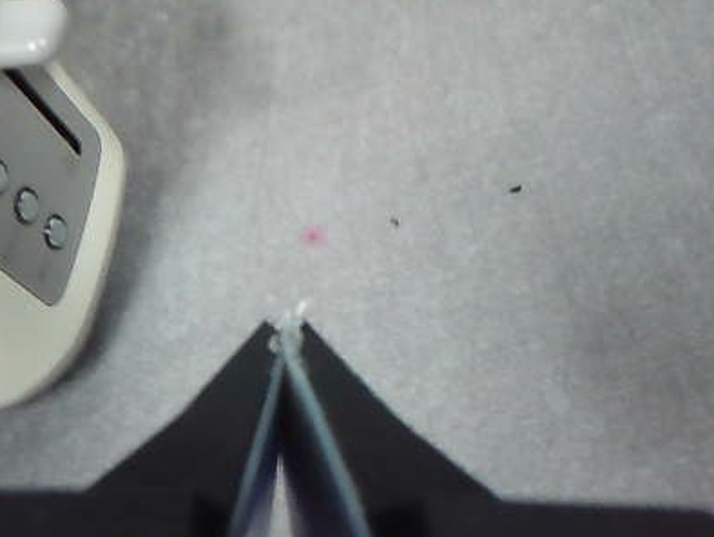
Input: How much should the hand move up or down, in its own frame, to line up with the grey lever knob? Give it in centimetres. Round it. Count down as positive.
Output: -2
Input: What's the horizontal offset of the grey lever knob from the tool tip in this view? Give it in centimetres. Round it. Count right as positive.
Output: -9
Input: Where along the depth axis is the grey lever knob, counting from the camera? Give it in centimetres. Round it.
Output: 28
